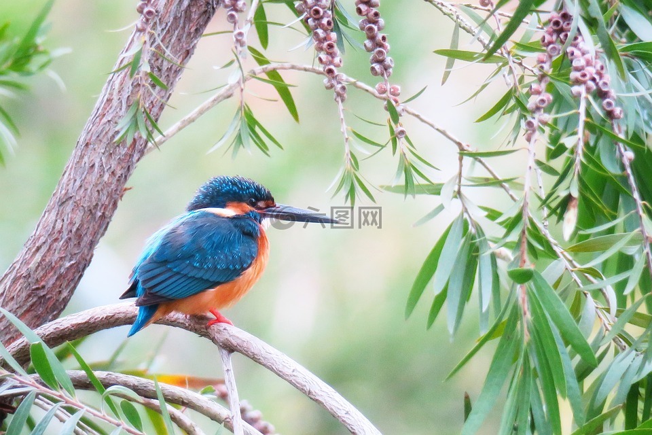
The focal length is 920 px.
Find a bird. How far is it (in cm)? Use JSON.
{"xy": [209, 251], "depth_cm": 49.6}
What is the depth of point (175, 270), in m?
0.478
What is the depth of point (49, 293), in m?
0.456
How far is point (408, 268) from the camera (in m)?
0.720
